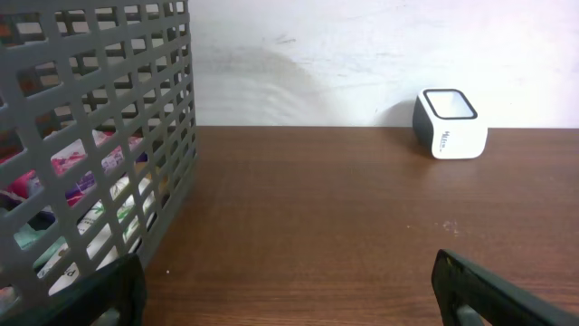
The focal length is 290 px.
Question: The surface at (245, 172) from the surface at (221, 128), distance?
Answer: About 19.1 centimeters

Question: Is the surface at (534, 252) out past 60 centimeters from the camera?
Answer: No

Question: If I drew a straight line from the surface at (140, 108) to the surface at (132, 202), how long would it be?
Answer: About 8.0 centimeters

Question: between the surface at (132, 202) and the surface at (221, 128) which is further from camera
Answer: The surface at (221, 128)

Question: Measure the straight-line distance from the surface at (534, 252) to the surface at (352, 257).
Answer: About 20.1 centimeters

Question: Give the depth of the surface at (245, 172) relative to the camera.
Answer: About 46.8 centimeters

Question: Tell me how far into the scene the surface at (118, 299) sits, measured from the camera.
Answer: About 8.1 centimeters

Question: What is the depth value of the surface at (352, 257)?
Answer: About 31.7 centimeters

